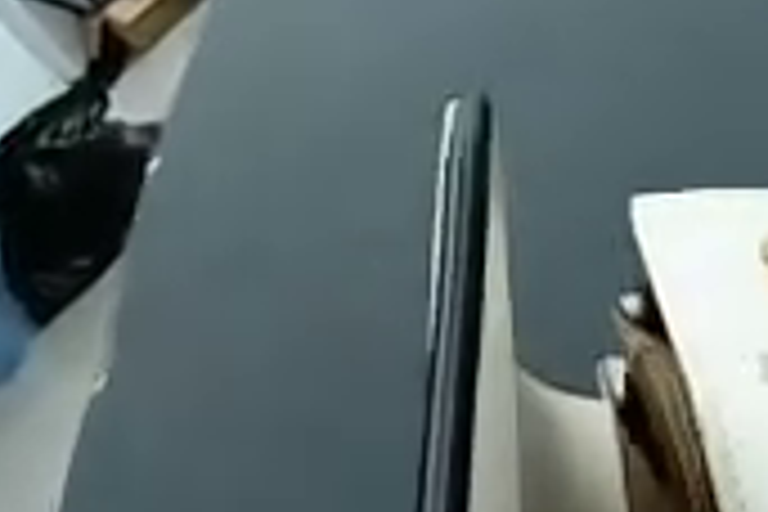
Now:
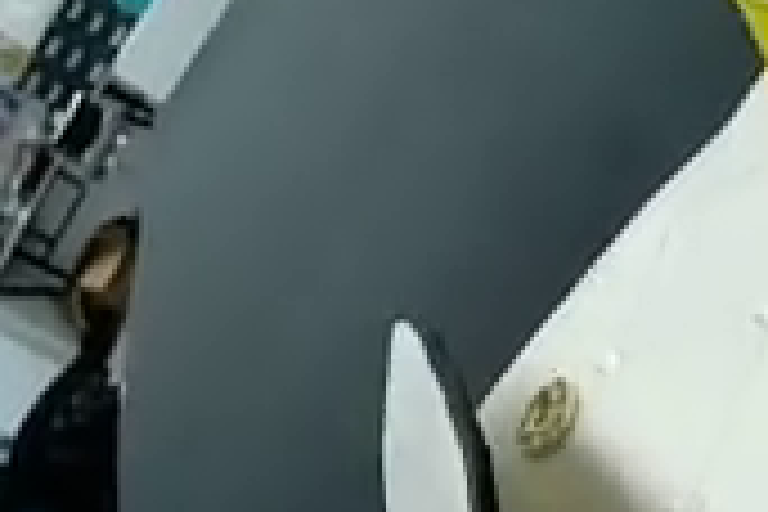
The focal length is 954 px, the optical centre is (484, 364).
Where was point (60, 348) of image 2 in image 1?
[66, 65]
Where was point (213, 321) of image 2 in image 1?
[275, 135]
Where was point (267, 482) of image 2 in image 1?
[301, 336]
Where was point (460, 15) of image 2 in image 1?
out of view
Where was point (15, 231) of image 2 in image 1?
out of view
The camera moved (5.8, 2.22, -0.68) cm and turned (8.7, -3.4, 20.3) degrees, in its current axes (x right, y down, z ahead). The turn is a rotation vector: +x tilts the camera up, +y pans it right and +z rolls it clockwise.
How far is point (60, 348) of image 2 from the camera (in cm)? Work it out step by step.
Same point in image 1: (66, 65)
Lens distortion: too large to triangulate
Depth by eye ≈ 496.6 cm
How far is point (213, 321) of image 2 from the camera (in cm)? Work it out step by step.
Same point in image 1: (275, 135)
Lens distortion: too large to triangulate
Depth by eye ≈ 65.8 cm
